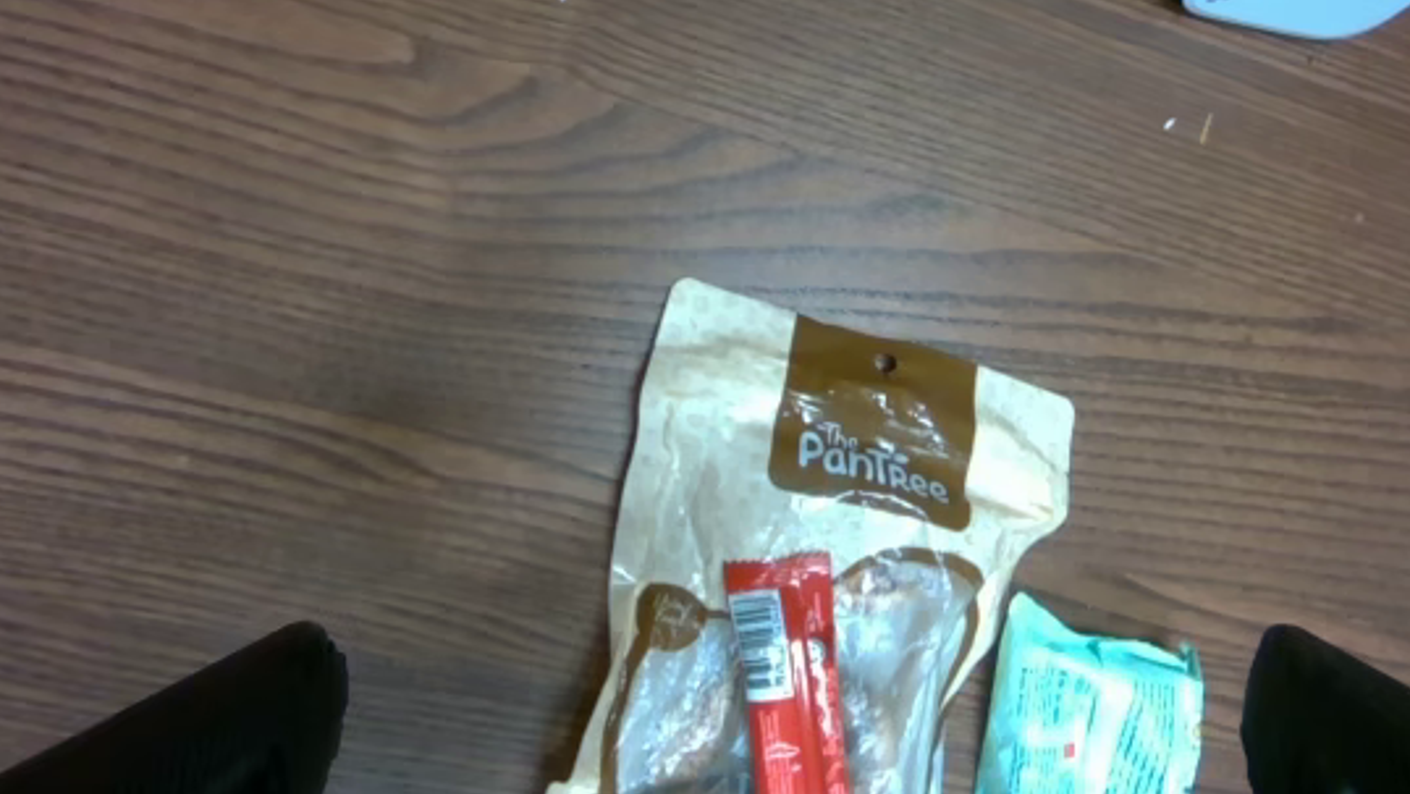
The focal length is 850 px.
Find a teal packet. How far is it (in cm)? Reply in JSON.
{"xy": [1099, 698], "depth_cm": 28.7}
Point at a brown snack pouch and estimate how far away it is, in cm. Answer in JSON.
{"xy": [837, 444], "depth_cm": 27.3}
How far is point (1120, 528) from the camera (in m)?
0.32
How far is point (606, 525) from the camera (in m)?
0.28
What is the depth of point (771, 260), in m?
0.29
